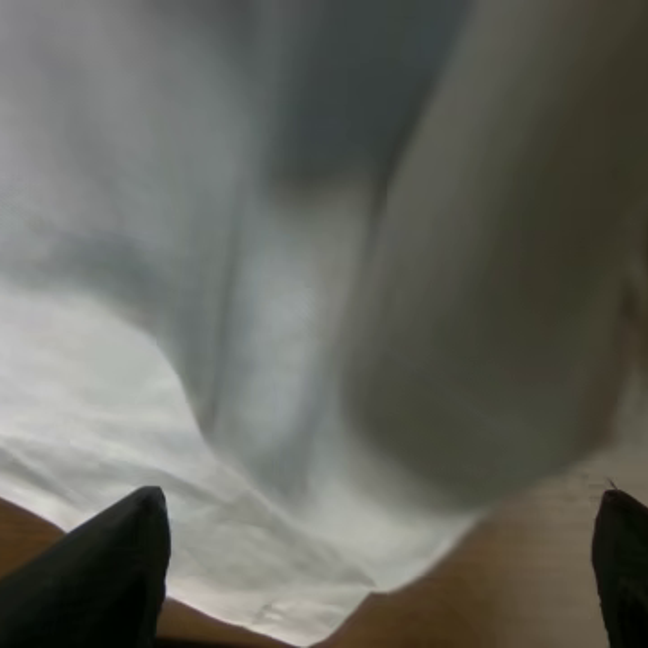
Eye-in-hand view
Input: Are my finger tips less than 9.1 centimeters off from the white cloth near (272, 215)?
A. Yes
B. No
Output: A.
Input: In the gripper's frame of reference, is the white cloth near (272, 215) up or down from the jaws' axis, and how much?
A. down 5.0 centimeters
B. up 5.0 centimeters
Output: B.
